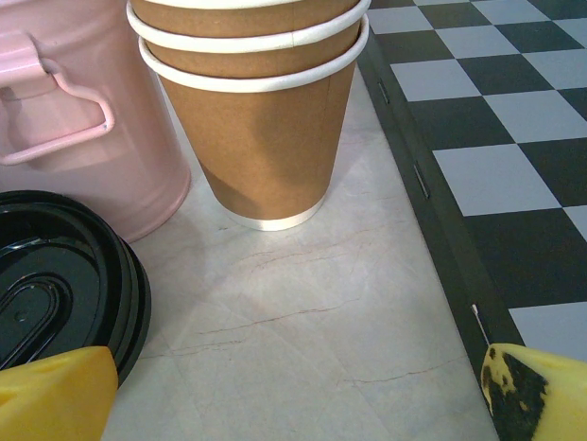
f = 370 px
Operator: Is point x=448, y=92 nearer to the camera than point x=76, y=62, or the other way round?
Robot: Point x=76, y=62
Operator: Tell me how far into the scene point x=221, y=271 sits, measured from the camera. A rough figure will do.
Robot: About 0.18 meters
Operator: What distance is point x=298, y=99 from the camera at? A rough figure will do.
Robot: About 0.13 meters
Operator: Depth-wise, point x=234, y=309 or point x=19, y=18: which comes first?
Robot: Point x=19, y=18
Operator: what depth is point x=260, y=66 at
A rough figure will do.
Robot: About 0.11 meters
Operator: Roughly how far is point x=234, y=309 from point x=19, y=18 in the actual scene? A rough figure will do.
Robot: About 0.13 meters
